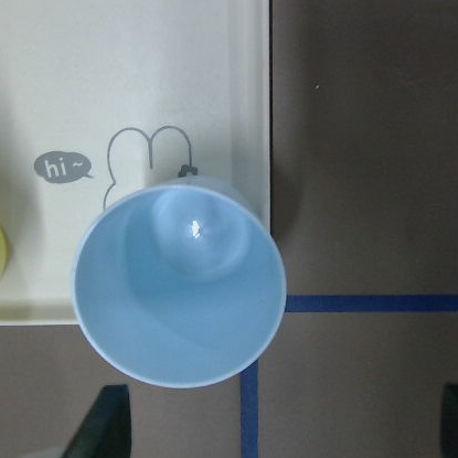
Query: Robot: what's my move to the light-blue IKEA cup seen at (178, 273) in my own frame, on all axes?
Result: 2.0 inches to the left, then 0.6 inches up, then 4.1 inches forward
